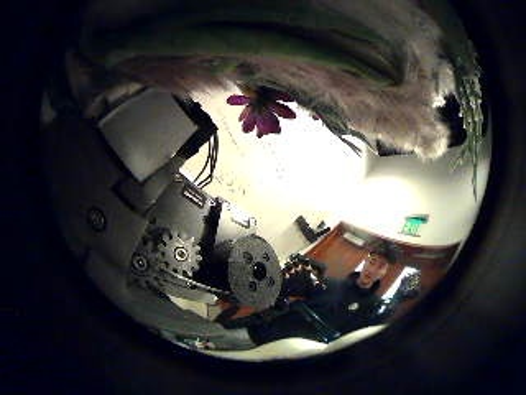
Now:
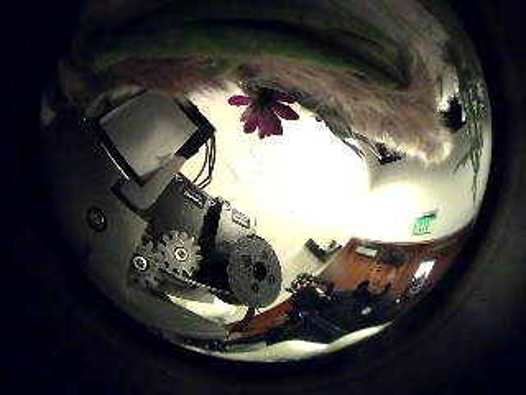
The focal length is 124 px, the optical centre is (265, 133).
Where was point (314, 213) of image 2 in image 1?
[307, 190]
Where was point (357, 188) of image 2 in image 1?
[352, 173]
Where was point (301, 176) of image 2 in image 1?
[299, 150]
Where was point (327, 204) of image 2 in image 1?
[321, 183]
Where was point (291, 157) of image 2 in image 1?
[291, 128]
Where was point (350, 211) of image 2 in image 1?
[342, 195]
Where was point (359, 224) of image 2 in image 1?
[349, 210]
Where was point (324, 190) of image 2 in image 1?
[320, 168]
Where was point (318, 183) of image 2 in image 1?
[315, 160]
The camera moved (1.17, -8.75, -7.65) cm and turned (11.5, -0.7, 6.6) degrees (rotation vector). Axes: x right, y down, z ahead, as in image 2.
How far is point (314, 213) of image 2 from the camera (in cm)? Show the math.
Same point in image 1: (307, 190)
Lens distortion: too large to triangulate
Depth by eye ~ 117.7 cm
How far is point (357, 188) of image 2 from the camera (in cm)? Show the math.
Same point in image 1: (352, 173)
Lens distortion: too large to triangulate
Depth by eye ~ 143.3 cm
